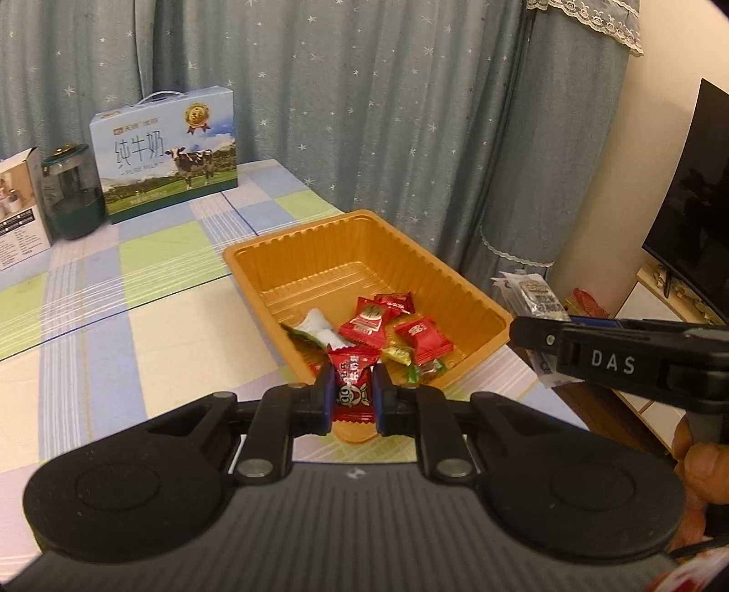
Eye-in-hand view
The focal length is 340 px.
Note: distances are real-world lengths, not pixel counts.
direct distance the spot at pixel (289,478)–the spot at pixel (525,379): 36 cm.
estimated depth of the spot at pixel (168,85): 61 cm.
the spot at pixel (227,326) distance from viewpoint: 37 cm.
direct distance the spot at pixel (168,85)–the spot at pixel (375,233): 64 cm.
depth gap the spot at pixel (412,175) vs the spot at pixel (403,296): 77 cm.
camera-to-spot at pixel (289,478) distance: 6 cm.
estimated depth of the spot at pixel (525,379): 34 cm.
